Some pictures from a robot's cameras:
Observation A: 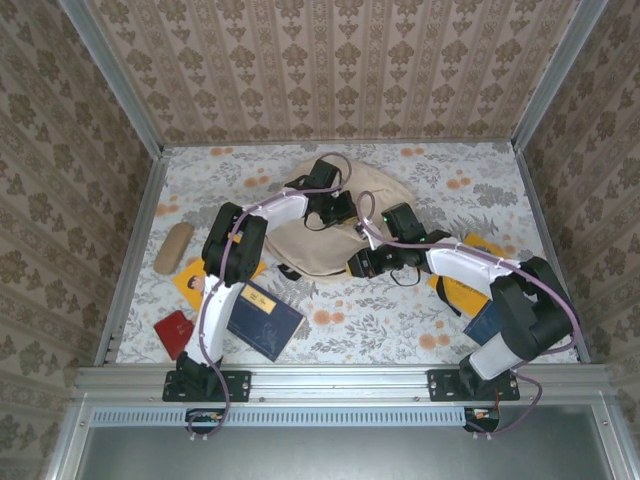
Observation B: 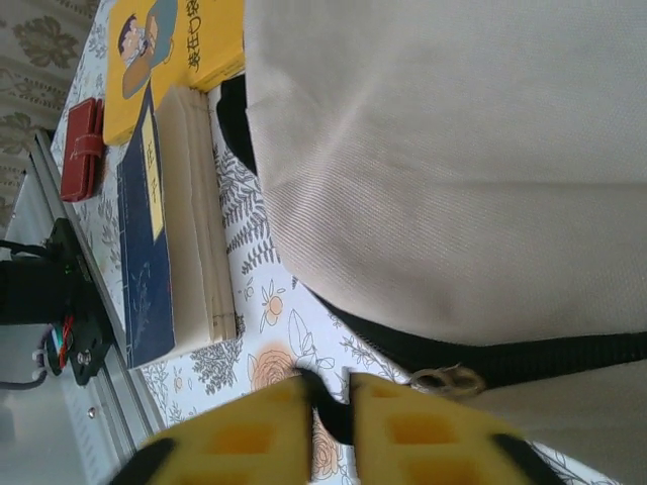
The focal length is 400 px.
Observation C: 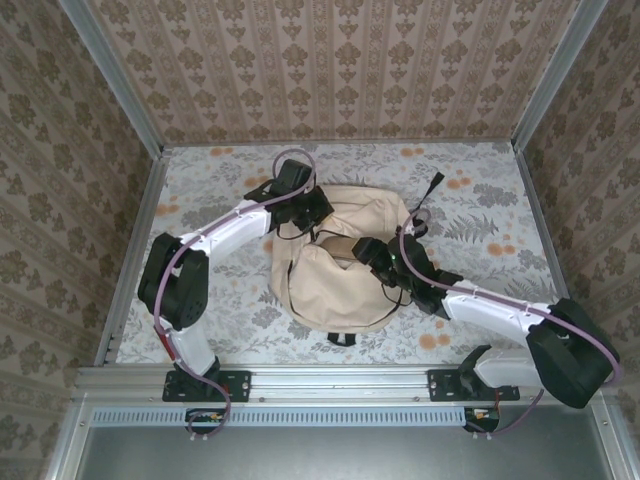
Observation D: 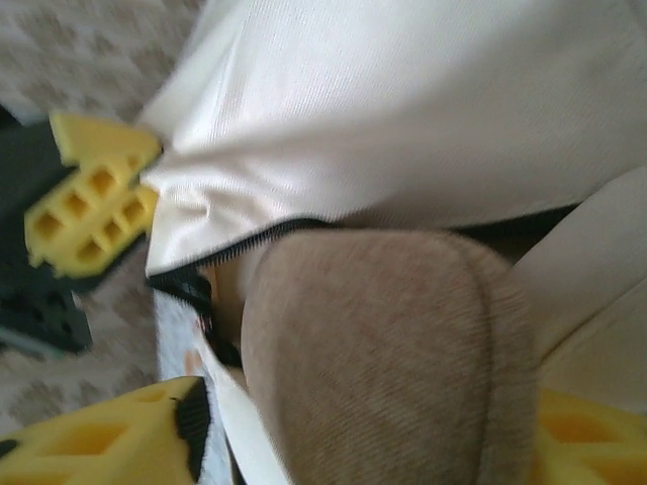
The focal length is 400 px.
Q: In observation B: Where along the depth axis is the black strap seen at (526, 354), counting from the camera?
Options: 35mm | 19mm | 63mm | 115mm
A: 115mm
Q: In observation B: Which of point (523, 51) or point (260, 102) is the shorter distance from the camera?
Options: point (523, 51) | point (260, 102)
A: point (523, 51)
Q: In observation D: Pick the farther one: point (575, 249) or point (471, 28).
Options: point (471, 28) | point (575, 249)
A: point (471, 28)
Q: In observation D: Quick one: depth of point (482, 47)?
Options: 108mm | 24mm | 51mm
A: 108mm
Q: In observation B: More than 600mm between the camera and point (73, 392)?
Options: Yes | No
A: No
